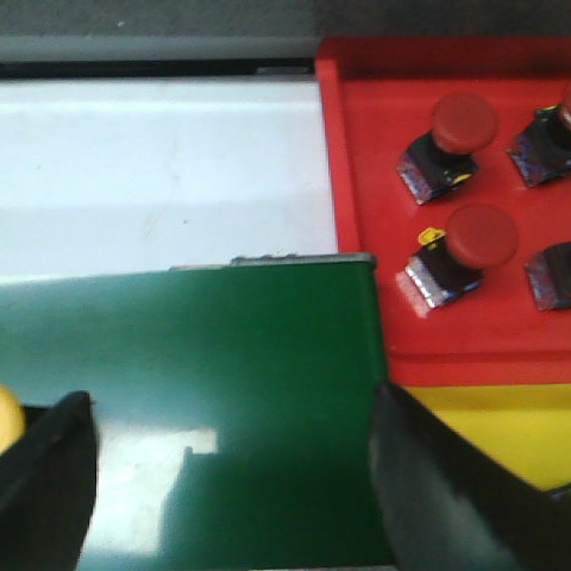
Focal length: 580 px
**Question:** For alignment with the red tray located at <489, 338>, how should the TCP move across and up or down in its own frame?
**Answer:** Right by 15.8 centimetres; down by 9.7 centimetres

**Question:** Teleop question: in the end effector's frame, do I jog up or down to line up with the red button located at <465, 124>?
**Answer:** Up

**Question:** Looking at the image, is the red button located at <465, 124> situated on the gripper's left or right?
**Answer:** Right

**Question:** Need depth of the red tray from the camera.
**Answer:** 36.8 centimetres

